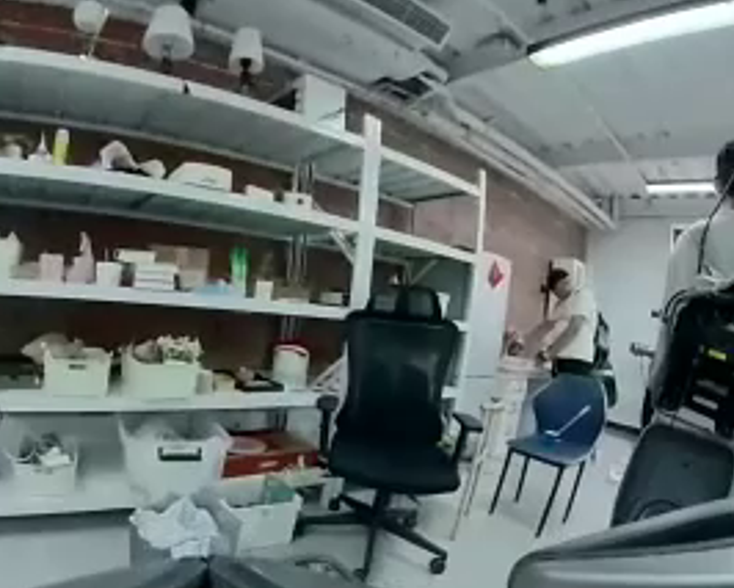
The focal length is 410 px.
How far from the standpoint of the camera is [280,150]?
7.236 feet

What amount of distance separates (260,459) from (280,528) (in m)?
0.35

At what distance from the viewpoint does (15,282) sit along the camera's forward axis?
102.3 cm

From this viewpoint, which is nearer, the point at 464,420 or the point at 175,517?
the point at 175,517

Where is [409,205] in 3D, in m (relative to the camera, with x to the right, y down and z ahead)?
(0.326, -0.650, 3.240)

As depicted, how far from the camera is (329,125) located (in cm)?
193.0

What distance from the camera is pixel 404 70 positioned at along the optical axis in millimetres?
2676

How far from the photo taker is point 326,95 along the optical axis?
202.3 cm

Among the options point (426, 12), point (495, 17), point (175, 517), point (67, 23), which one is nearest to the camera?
point (175, 517)

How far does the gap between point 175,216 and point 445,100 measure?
2.10 meters

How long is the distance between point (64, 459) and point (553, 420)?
2.52 metres

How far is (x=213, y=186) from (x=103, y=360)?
79.3cm

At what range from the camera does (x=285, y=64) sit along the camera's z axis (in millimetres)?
2378

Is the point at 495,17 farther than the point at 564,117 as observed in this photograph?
No

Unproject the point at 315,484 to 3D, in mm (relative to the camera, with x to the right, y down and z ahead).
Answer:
(-219, 982, 2036)

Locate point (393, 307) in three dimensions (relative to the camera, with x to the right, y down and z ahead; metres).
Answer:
(0.126, 0.064, 2.065)

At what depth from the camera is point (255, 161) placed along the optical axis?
2332 mm

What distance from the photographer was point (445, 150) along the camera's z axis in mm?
3639

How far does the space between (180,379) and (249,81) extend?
4.426ft

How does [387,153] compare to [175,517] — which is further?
[387,153]

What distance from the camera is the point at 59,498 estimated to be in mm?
1100

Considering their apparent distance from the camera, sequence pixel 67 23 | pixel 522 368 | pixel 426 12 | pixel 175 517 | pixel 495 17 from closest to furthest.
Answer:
pixel 175 517
pixel 67 23
pixel 426 12
pixel 495 17
pixel 522 368

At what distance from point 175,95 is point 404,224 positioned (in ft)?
6.67
